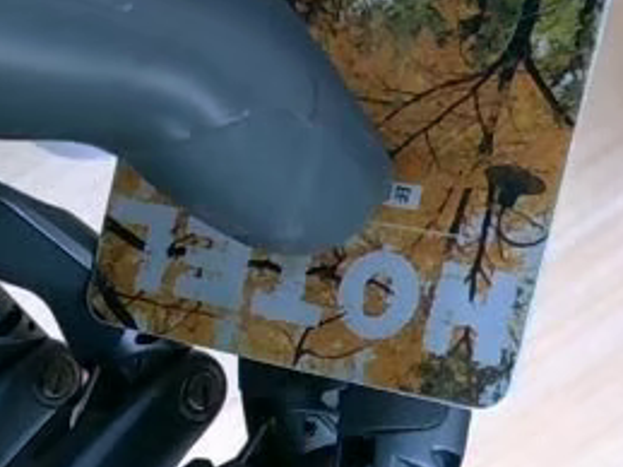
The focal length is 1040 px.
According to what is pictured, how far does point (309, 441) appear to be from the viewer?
13.7 cm

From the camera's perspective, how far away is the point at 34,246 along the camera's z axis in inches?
6.01

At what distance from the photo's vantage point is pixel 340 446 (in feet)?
0.45

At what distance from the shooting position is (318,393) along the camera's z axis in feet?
0.45
